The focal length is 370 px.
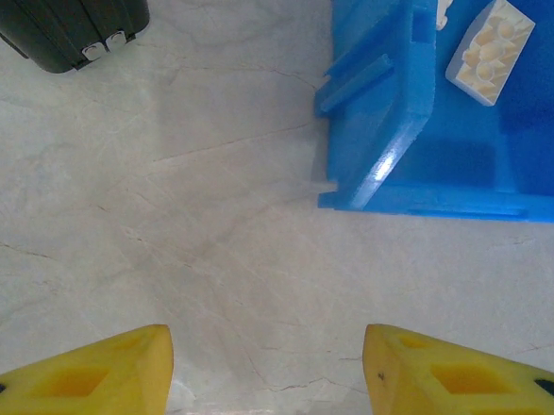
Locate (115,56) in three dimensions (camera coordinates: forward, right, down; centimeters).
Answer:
(21.0, -9.4, -8.8)

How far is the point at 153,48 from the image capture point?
21.5 centimetres

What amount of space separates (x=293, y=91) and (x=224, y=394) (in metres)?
0.195

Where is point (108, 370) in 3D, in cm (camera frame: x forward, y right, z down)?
(6.8, -3.1, 3.0)

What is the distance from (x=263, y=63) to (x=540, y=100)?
0.176m

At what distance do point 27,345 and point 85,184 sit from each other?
9.6 cm

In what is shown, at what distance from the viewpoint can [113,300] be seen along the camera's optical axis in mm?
212

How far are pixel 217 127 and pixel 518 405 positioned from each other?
0.651ft

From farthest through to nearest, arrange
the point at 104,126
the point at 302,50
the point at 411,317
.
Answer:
the point at 411,317 > the point at 302,50 > the point at 104,126

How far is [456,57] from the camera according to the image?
0.248m

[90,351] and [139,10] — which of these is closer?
[90,351]

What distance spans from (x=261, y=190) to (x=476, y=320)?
181 mm

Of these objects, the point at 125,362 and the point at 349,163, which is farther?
the point at 349,163

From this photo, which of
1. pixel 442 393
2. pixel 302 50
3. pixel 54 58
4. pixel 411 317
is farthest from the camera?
pixel 411 317

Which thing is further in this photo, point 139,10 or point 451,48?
point 451,48

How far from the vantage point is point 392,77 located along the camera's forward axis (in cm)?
14.3

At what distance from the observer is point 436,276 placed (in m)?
0.261

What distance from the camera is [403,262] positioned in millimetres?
255

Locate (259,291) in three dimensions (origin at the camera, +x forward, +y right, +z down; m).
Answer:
(0.232, -0.011, 0.053)

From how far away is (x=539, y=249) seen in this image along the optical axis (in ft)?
0.920

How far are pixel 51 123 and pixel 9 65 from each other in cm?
3.8

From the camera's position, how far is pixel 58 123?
0.204 metres

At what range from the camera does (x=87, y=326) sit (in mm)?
209
